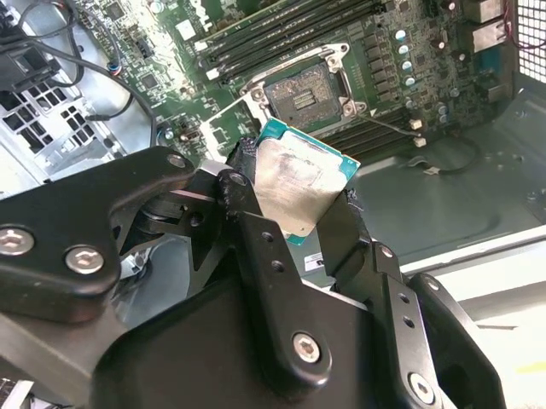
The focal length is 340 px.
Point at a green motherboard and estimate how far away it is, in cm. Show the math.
Pixel: (321, 66)
Endpoints: (125, 80), (485, 80)
Apparent span = 485 - 125 = 360 px
Physical span ≈ 32.1 cm
Distance = focal length * physical span / apparent span = 340 * 32.1 / 360 = 30.3 cm
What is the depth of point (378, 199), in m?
0.310
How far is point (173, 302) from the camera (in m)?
0.309
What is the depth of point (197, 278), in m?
0.101
